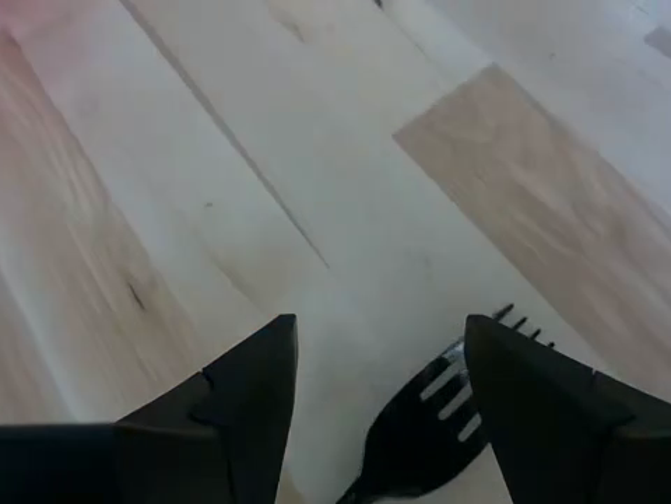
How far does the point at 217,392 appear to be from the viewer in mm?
67

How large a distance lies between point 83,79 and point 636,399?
0.651 feet

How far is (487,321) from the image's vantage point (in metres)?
0.101

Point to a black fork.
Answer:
(427, 419)

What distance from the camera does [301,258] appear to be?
14.1 centimetres

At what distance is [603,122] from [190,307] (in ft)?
0.469

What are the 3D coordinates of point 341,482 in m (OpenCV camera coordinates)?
(0.002, 0.061, 0.120)

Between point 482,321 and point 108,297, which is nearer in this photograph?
point 482,321

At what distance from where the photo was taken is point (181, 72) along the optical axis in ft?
0.556

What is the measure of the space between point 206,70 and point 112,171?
50 millimetres

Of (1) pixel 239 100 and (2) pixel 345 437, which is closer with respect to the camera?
(2) pixel 345 437

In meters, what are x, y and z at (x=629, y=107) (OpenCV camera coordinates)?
(0.095, -0.047, 0.144)

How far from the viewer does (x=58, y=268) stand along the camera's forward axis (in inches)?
5.89

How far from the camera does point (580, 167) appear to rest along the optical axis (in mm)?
140

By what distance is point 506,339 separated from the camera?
8.8 centimetres

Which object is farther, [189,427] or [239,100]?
[239,100]

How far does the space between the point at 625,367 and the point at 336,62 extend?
0.437ft

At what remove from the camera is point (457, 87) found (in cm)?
15.4
